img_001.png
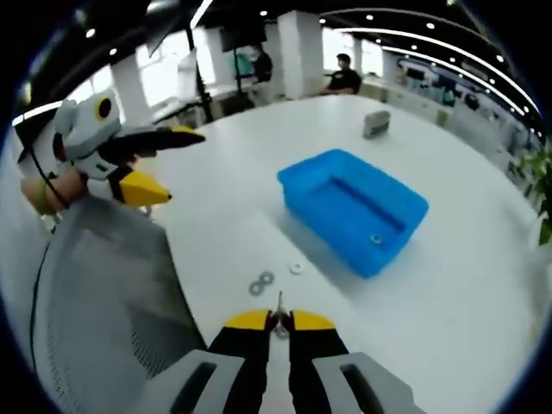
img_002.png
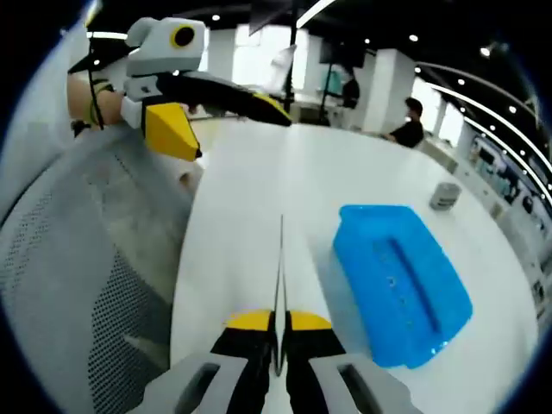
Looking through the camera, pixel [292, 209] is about 10.1 in away.
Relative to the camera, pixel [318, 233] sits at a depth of 8.9 in.
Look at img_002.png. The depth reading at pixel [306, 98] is 75.7 in.
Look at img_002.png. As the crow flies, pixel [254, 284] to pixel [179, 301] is 3.0 in.
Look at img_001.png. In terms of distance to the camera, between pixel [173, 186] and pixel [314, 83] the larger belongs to pixel [314, 83].
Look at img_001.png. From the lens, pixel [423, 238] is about 7.7 in away.
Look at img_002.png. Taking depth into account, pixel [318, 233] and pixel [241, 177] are 6.6 in apart.
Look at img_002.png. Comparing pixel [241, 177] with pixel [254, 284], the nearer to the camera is pixel [254, 284].
